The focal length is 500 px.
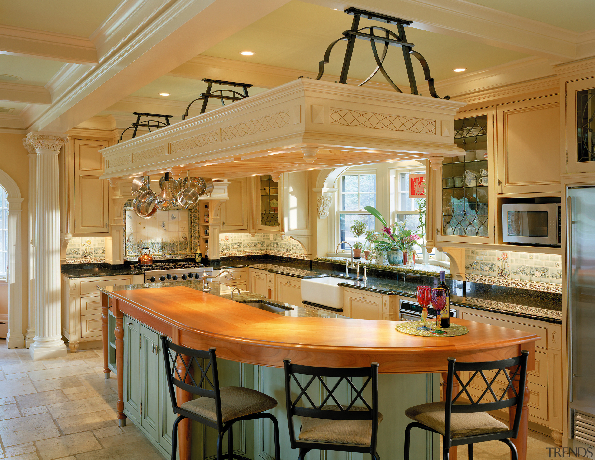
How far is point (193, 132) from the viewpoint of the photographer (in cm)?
320

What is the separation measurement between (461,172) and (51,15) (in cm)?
345

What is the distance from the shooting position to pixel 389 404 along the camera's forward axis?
8.91 ft

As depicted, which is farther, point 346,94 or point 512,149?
point 512,149

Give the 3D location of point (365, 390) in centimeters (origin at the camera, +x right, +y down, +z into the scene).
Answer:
(36, 85, 265)

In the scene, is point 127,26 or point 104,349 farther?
point 104,349

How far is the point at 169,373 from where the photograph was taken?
2842 millimetres

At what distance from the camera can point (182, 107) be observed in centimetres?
557

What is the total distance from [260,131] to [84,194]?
487 cm

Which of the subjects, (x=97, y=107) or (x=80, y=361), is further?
(x=80, y=361)

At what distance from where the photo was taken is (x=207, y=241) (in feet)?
25.4

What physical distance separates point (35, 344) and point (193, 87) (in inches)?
147

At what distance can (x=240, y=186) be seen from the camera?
791cm

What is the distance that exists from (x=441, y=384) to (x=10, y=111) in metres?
5.74

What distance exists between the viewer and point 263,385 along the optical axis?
10.4ft

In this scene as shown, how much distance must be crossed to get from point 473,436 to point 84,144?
596 centimetres

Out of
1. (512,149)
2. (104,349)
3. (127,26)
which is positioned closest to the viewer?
(127,26)

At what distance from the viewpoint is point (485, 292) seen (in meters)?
4.69

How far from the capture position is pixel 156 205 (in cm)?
477

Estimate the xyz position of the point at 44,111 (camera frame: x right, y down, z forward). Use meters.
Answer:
(-2.69, -1.27, 5.32)

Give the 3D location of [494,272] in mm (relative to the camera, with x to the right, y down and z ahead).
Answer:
(1875, 401, 4750)

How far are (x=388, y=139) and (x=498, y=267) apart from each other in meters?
2.87

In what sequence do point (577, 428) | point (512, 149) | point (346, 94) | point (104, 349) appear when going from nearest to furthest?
point (346, 94)
point (577, 428)
point (512, 149)
point (104, 349)
